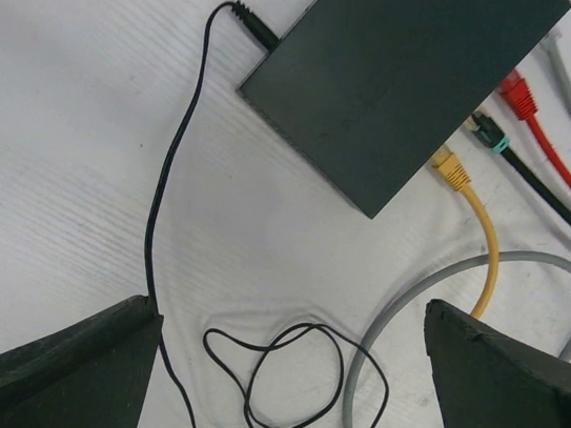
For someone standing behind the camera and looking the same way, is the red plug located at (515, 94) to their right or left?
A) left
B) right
B
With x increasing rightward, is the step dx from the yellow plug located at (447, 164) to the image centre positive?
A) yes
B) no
B
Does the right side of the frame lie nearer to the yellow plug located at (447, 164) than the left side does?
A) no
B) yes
B
